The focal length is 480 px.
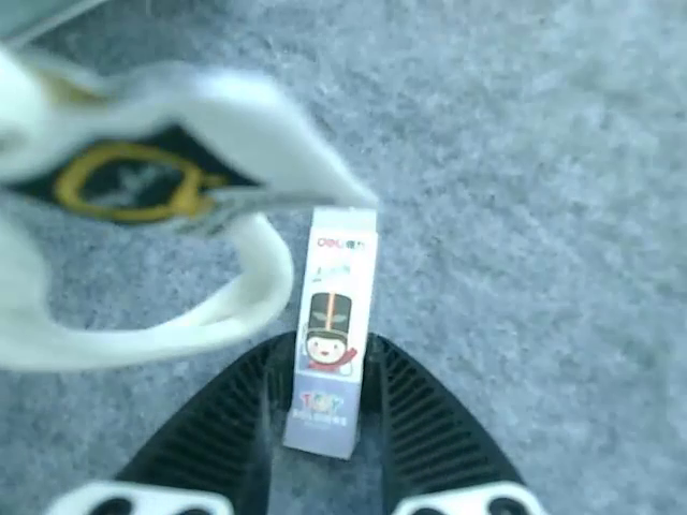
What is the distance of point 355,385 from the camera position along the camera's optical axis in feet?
0.366

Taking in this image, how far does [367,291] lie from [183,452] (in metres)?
0.052

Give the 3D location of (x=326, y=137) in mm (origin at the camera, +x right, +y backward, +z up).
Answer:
(-8, -132, 33)

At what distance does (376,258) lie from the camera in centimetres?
12.4

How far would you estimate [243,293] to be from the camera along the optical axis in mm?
125

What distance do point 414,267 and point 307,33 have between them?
73 millimetres

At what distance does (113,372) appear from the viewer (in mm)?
140

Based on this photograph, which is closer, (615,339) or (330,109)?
(615,339)

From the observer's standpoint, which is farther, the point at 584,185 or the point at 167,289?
the point at 167,289

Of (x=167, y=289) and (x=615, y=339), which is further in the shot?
(x=167, y=289)

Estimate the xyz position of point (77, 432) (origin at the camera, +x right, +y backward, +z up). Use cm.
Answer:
(-8.0, -14.1, -5.1)

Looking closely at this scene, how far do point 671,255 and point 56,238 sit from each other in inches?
6.62

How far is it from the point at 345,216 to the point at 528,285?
0.157 feet

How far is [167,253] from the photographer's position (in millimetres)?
140

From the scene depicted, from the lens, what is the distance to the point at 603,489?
106 mm

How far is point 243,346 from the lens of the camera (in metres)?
0.126

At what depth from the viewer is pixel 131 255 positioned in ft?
0.468

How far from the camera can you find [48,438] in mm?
143

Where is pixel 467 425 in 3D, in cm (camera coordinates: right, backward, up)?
(2.1, -9.2, -3.2)

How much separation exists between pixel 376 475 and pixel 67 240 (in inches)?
4.51
